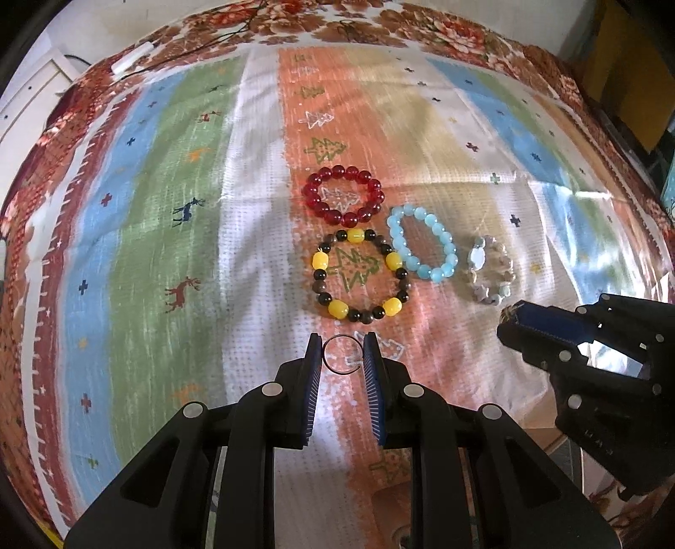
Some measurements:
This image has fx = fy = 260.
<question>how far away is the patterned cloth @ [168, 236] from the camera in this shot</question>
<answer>About 19.4 centimeters.</answer>
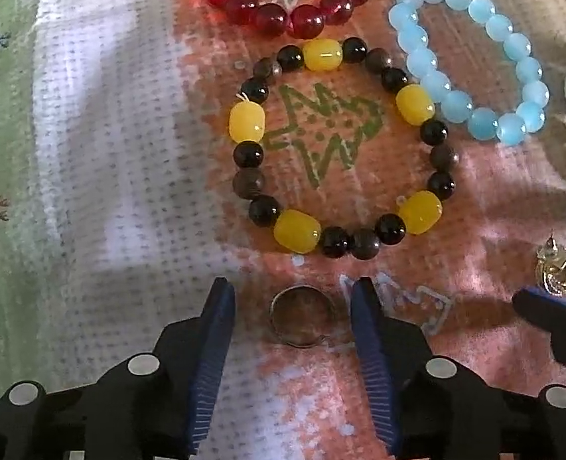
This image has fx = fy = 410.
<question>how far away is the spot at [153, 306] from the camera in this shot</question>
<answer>About 12.5 centimeters.</answer>
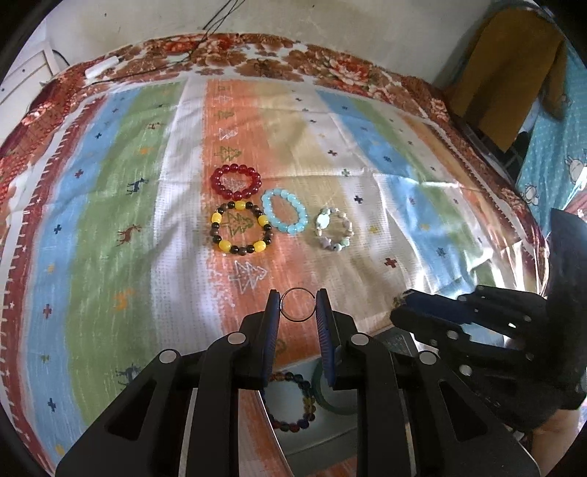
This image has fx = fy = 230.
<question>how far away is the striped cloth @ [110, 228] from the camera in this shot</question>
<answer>About 21.0 centimeters.</answer>
